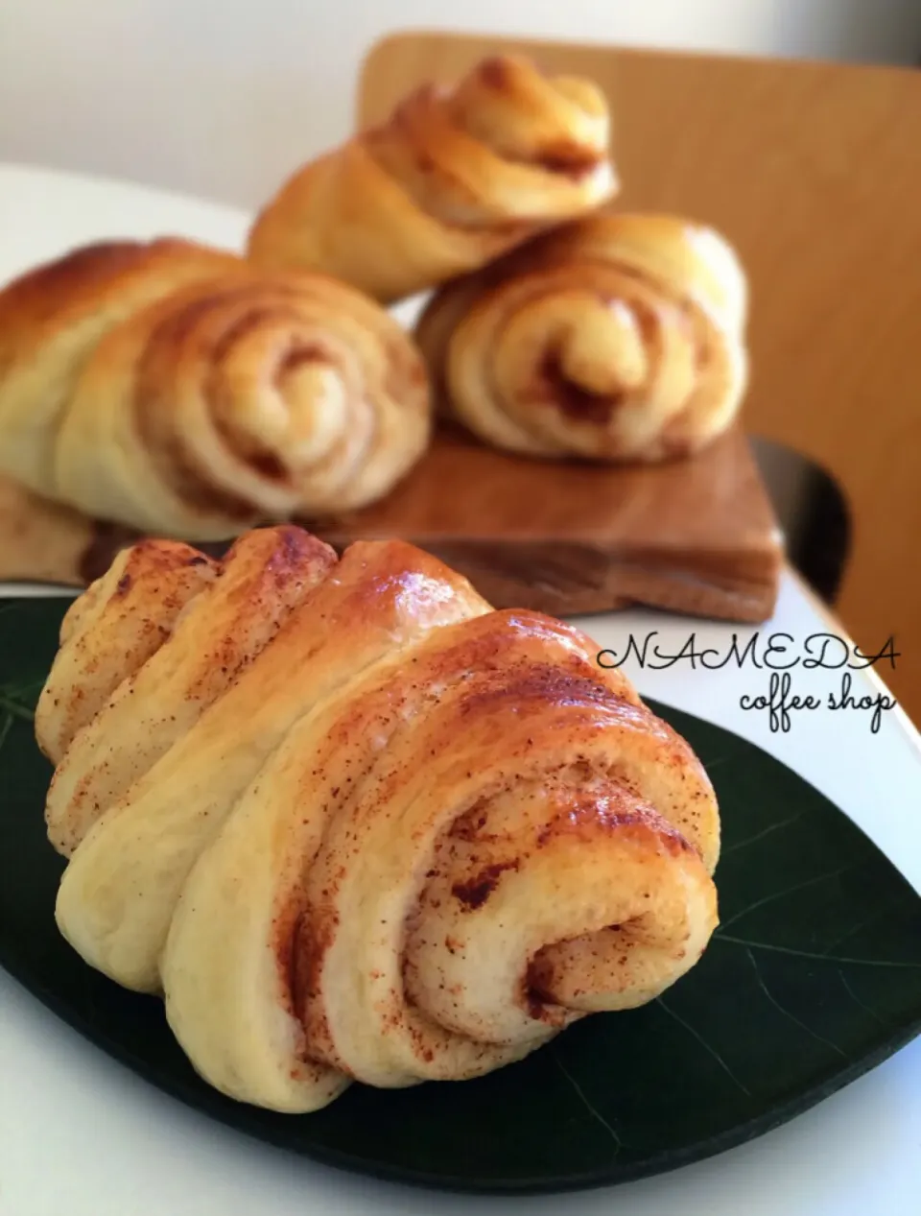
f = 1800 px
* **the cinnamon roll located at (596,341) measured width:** 7.8 centimetres
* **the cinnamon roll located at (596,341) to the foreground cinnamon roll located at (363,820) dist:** 18.8 centimetres
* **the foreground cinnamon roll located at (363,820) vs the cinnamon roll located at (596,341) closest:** the foreground cinnamon roll
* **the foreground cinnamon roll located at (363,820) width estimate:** 8.7 centimetres
